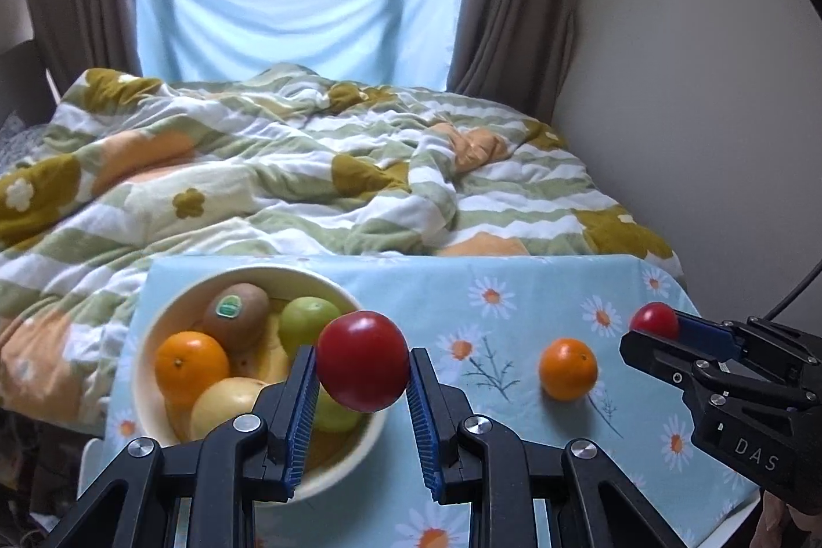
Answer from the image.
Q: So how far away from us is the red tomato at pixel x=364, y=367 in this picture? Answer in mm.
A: The depth is 103 mm.
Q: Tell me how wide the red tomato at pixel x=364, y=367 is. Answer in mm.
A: Best guess: 29 mm.
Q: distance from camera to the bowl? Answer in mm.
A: I'd say 222 mm.
